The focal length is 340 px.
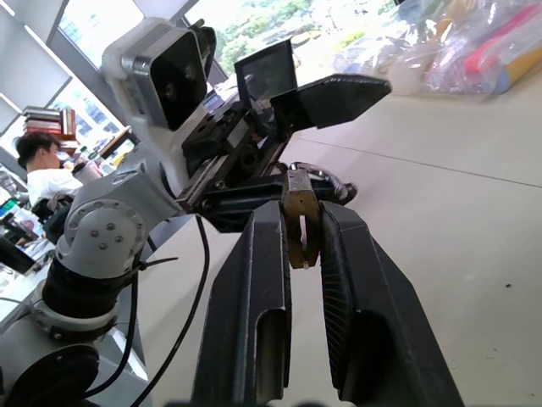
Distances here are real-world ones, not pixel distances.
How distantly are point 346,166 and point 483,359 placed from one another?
0.291 metres

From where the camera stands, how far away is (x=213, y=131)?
0.186 meters

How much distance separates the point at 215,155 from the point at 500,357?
0.193 m

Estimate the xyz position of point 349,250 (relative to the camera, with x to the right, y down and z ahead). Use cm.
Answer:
(1.7, 1.0, 7.0)

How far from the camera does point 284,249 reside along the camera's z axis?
0.072 m

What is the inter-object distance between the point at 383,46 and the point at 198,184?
1.533ft

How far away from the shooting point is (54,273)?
23.8 centimetres

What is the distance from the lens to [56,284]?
0.237 meters

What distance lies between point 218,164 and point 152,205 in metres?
0.078

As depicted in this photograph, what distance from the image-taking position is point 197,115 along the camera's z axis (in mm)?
198

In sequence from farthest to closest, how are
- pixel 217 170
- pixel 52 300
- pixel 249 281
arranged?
pixel 52 300 > pixel 217 170 > pixel 249 281

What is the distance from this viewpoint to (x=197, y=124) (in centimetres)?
19.8

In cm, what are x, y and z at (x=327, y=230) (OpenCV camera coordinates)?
(1.6, 0.7, 8.6)

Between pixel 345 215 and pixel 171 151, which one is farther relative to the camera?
pixel 171 151

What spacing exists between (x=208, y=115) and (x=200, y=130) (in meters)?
0.016

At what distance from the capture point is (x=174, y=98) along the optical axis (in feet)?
0.552

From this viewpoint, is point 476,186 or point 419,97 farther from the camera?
point 419,97

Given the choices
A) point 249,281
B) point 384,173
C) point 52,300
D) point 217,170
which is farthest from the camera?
point 384,173

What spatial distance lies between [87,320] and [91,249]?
2.52 inches

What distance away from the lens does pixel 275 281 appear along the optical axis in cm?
6.4

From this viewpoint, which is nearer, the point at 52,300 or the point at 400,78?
the point at 52,300

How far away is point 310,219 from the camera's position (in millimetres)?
97

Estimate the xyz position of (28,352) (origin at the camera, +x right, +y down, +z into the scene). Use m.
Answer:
(-0.169, 0.104, 0.235)
